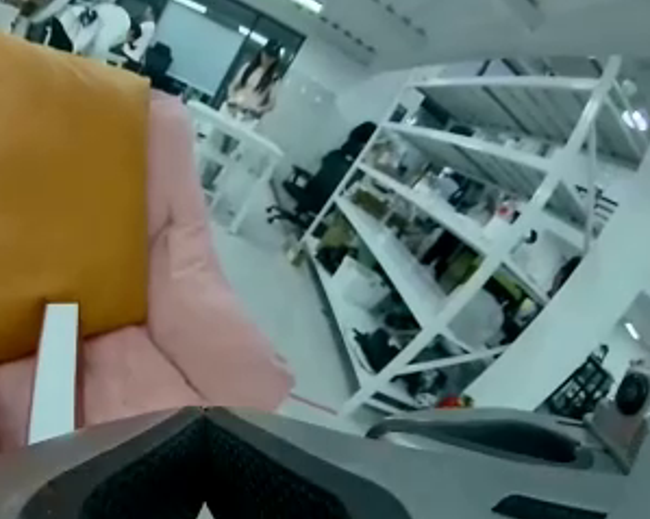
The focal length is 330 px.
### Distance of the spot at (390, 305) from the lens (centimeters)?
242.6 cm

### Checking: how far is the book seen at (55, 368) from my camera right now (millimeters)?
270 mm

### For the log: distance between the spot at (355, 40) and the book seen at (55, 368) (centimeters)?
591.7 cm

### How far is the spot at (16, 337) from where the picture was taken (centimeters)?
31.0 cm

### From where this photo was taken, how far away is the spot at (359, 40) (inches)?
187.1 in

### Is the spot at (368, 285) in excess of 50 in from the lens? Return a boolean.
true

